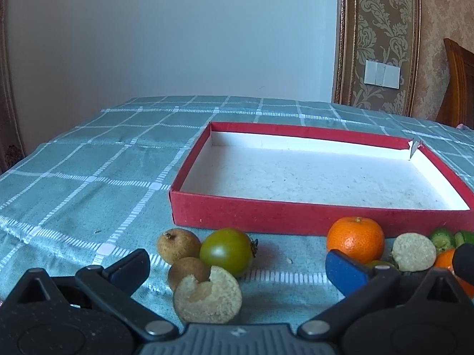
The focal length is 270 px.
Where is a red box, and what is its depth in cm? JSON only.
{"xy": [246, 177], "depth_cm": 28.9}
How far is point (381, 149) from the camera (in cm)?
34.9
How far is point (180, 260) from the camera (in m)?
0.16
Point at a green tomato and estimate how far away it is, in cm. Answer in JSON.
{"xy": [228, 247], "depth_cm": 16.1}
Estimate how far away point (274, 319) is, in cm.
14.4
